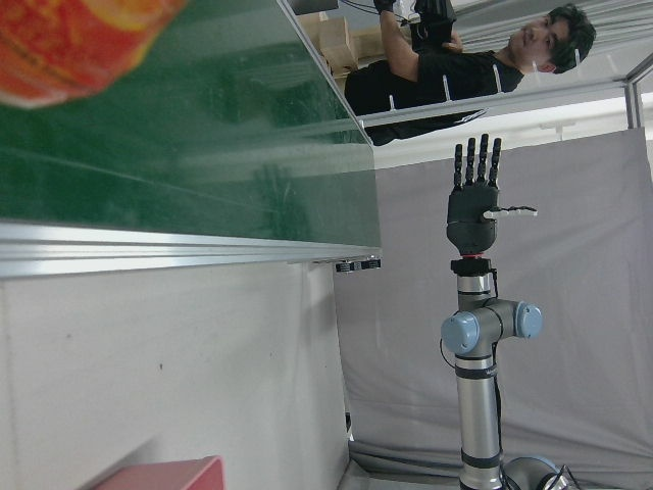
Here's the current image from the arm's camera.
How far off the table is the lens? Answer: 13.7 cm
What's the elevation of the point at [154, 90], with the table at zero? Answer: 0.0 cm
